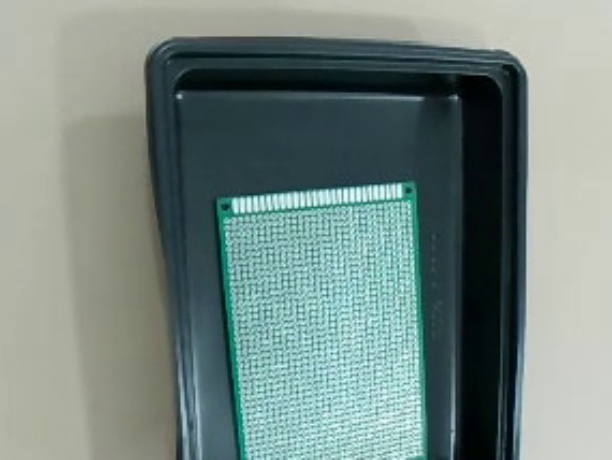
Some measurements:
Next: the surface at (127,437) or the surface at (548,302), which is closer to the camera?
the surface at (127,437)

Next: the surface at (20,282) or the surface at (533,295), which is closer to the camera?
the surface at (20,282)

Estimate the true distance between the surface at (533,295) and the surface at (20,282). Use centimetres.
about 21.2 cm

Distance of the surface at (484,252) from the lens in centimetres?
about 29.9 cm

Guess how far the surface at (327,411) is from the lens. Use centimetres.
about 29.4 cm

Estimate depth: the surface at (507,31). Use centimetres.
about 31.7 cm

